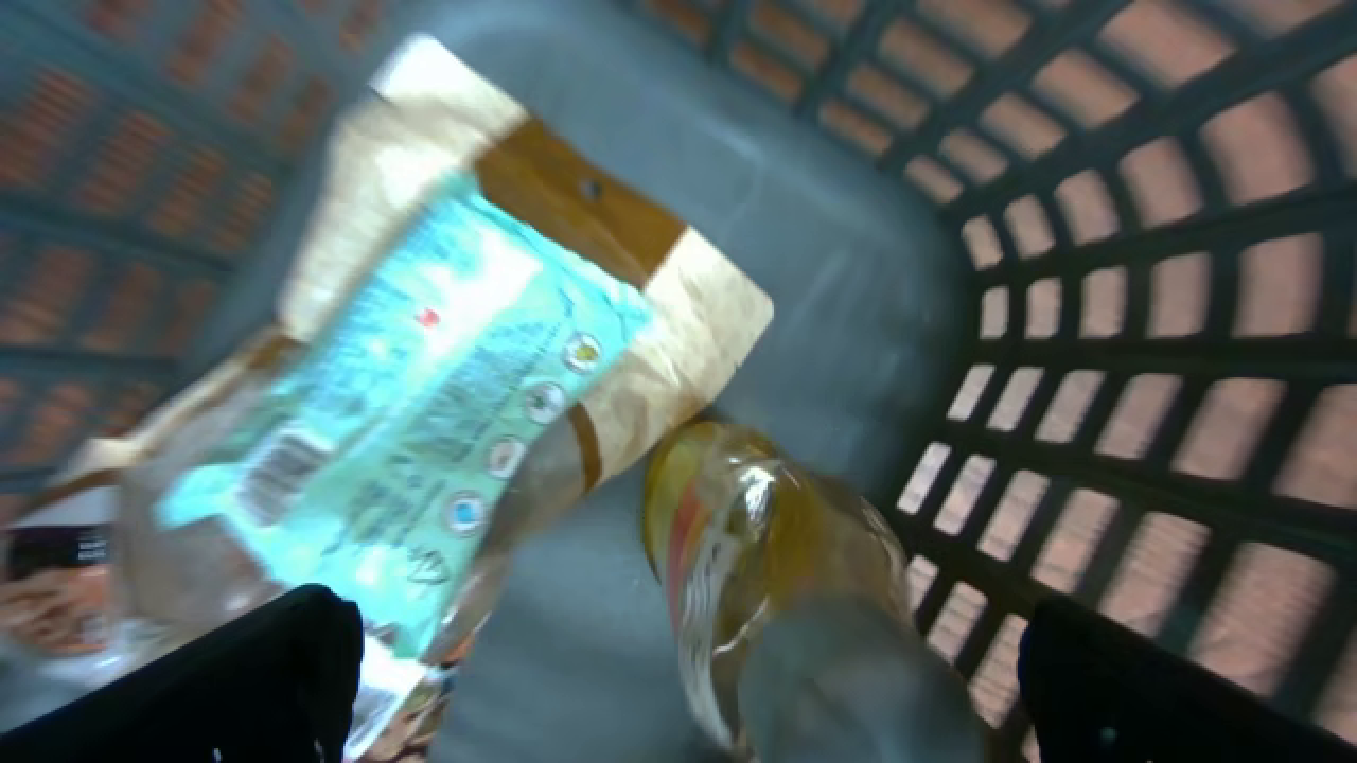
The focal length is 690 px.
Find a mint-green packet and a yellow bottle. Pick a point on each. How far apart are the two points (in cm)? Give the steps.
Mint-green packet: pixel (350, 484), depth: about 18.7 cm
Yellow bottle: pixel (817, 681), depth: about 9.3 cm
Offset in the image plane: about 10.9 cm
Depth offset = 18.7 - 9.3 = 9.4 cm
Distance = sqrt(offset in the image plane^2 + depth offset^2) = sqrt(10.9^2 + 9.4^2) = 14.4 cm
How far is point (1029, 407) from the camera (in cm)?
20.7
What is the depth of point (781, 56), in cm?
21.6
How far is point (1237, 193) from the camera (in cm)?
15.1
